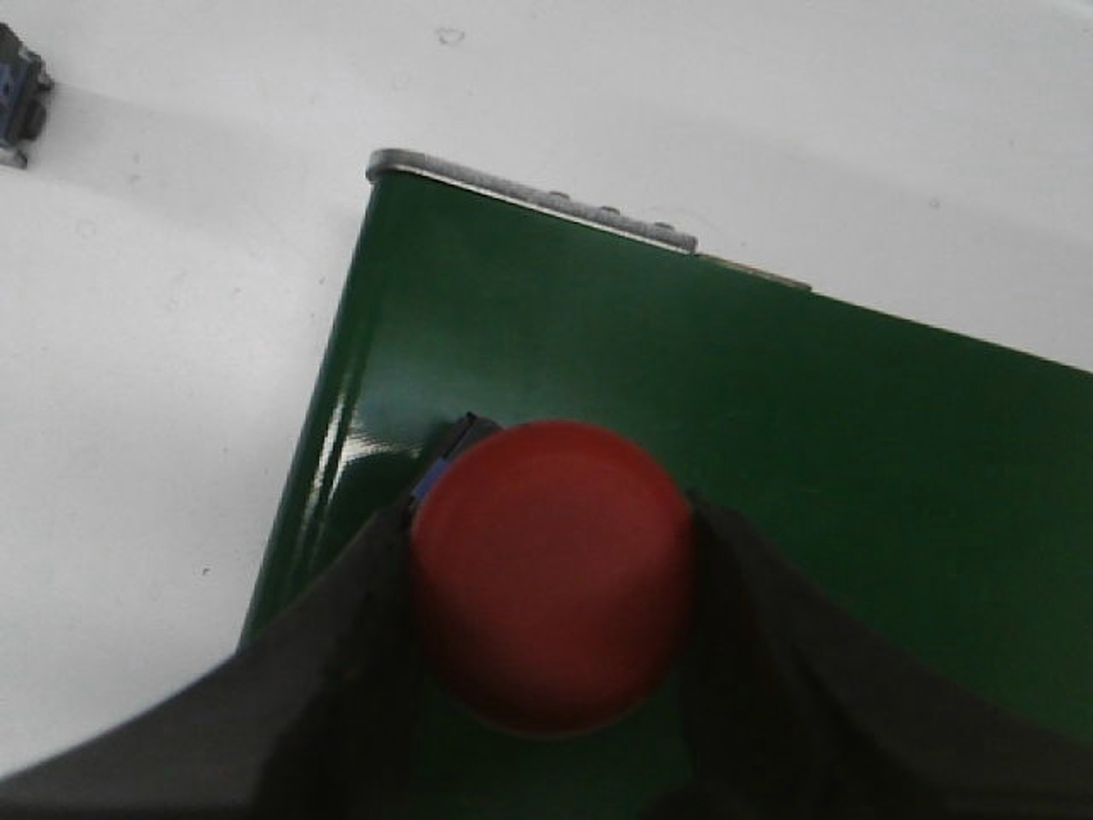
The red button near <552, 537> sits 11.1 centimeters from the camera.
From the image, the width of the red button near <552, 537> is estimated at 3.8 centimeters.
